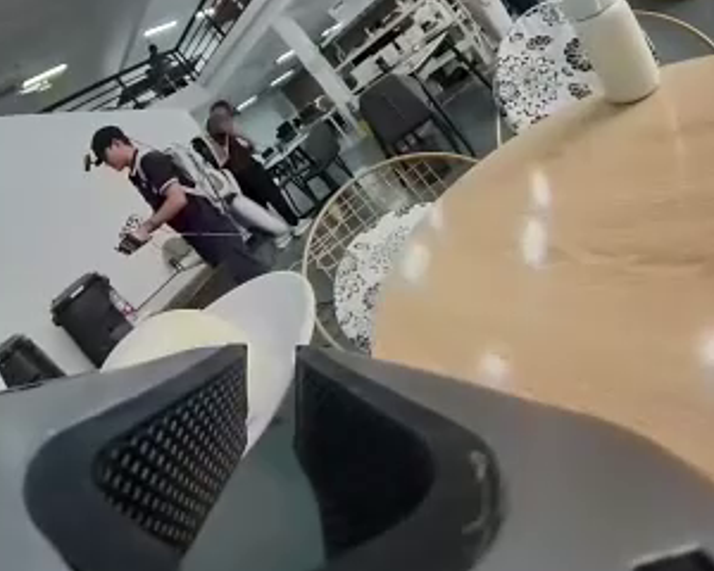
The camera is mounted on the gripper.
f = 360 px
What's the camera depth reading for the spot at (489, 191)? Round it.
About 0.50 meters.
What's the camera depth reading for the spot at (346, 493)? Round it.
About 0.10 meters.
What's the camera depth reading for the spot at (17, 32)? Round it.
About 2.75 meters.
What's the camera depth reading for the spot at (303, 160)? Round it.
About 3.52 meters.
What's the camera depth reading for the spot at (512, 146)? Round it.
About 0.54 meters.
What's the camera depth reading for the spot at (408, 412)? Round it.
About 0.08 meters.
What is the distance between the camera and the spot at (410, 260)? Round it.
About 0.49 meters.
